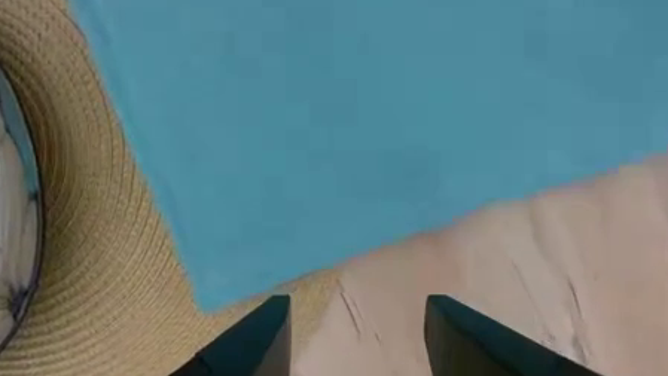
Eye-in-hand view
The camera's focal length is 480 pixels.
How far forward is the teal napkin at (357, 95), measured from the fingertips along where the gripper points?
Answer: 0.118m
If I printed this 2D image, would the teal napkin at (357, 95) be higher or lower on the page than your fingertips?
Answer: higher
